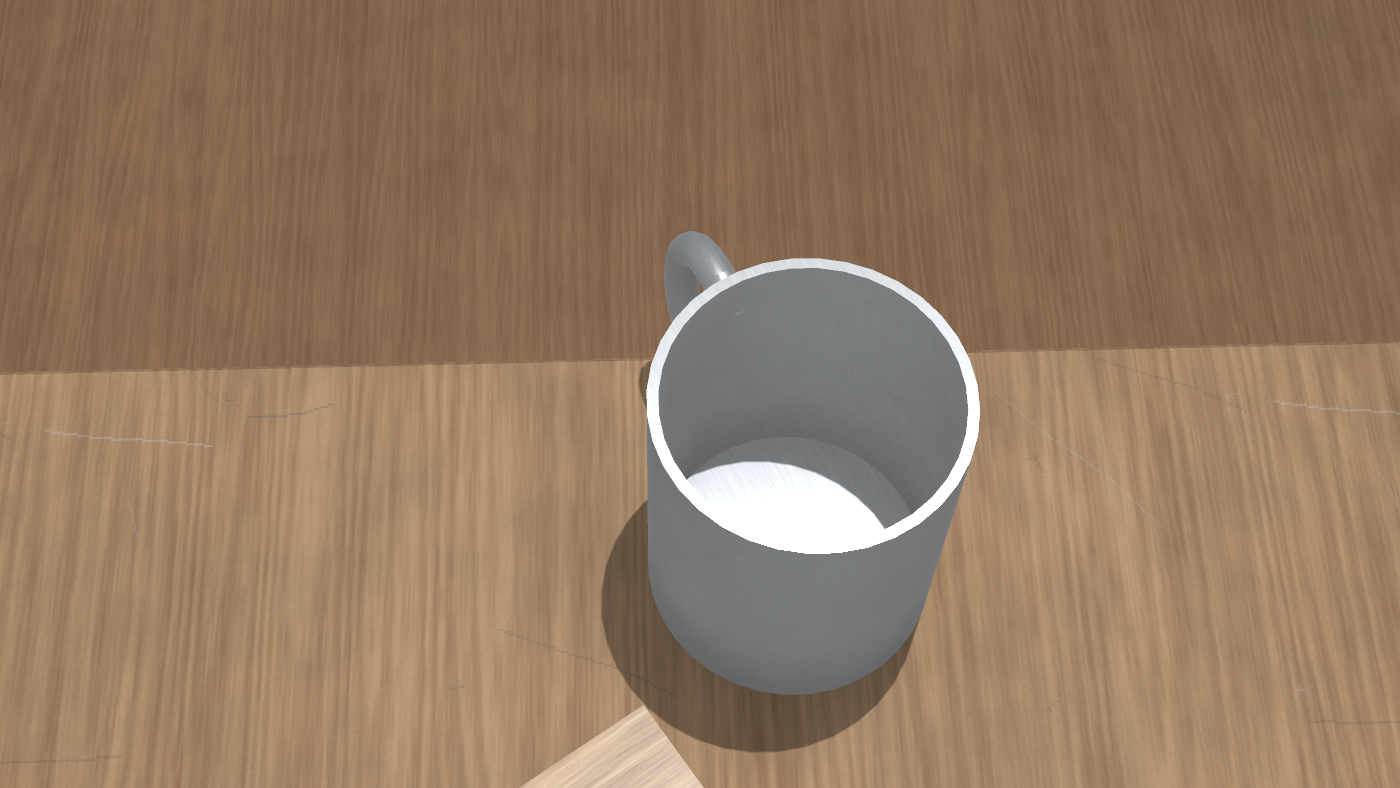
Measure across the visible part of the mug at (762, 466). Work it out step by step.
True size ≈ 7.8 cm
Endpoints: (647, 450), (959, 494)
Size in the image = sqrt((959 - 647)^2 + (494 - 450)^2) = 315 px
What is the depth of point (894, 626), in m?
0.55
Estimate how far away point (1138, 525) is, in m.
0.60
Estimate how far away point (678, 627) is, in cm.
56.6
